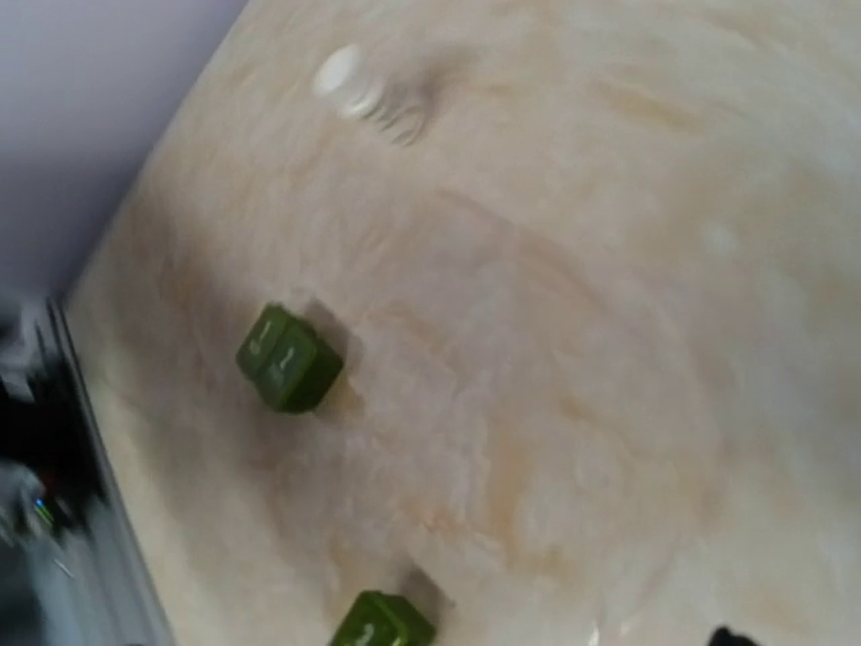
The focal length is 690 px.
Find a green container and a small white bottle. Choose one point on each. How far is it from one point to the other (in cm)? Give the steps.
Green container: pixel (291, 366), depth ≈ 34.2 cm
Small white bottle: pixel (359, 93), depth ≈ 34.7 cm
Offset in the image plane ≈ 14.5 cm
Depth offset = 34.7 - 34.2 = 0.5 cm
Total distance = sqrt(offset in the image plane^2 + depth offset^2) = sqrt(14.5^2 + 0.5^2) = 14.5 cm
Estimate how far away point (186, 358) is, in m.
0.464
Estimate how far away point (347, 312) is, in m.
0.367
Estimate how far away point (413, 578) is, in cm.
28.0
